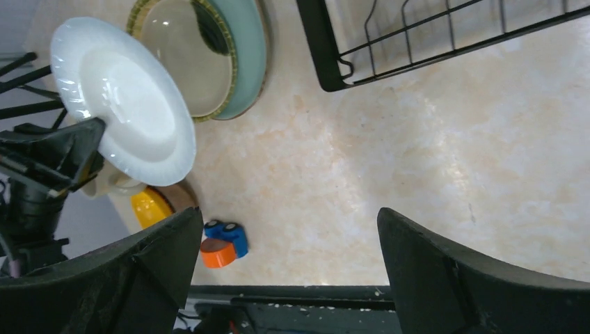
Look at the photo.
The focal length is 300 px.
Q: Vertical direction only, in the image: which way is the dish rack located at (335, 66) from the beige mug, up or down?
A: up
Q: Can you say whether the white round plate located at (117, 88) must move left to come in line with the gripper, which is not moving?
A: no
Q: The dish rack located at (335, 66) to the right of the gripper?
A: yes
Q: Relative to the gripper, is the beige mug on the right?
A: no
